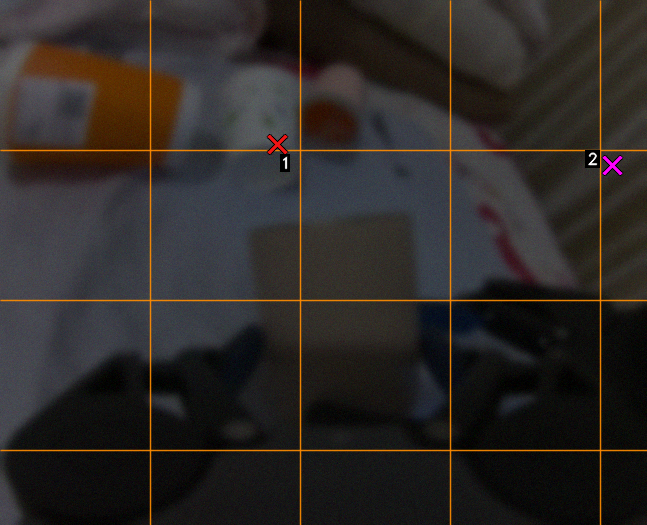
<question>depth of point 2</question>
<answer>Approximately 710 mm</answer>
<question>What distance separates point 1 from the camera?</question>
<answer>Approximately 215 mm</answer>
